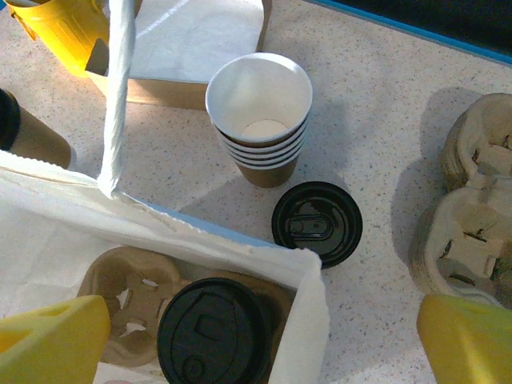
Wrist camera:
Pushing it toward the image centre, which direction does the cup near column 26, row 136 go: left or right?
A. left
B. right
B
If the cup near column 26, row 136 were packed so it is in the same image column as the black lid near column 317, row 218, would that mean pushing it right?
A. yes
B. no
A
